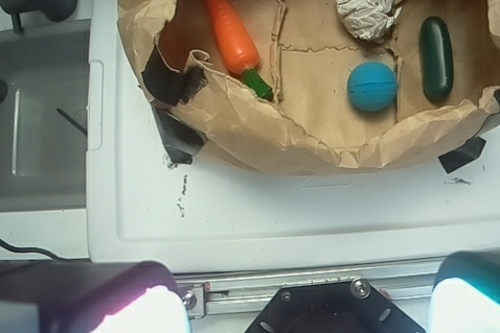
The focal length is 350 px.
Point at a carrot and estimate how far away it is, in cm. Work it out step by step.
Pixel: (232, 36)
Endpoints: (217, 47), (249, 34)
Apparent size = √((249 - 217)² + (47 - 34)²) = 35 px
True size ≈ 2.9 cm
Depth = focal length × true size / apparent size = 350 × 2.9 / 35 = 29.0 cm
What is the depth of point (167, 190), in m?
0.292
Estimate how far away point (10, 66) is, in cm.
36.7
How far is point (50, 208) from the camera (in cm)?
31.1
